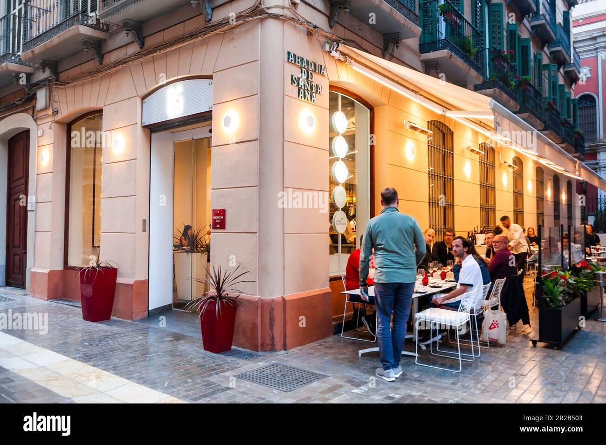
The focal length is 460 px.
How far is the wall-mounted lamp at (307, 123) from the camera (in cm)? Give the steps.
Edges: (307, 109), (307, 134)
Real size ≈ 37.3 cm
Apparent size = 134 - 109 = 25 px
Distance = focal length × real size / apparent size = 460 × 37.3 / 25 = 686.3 cm
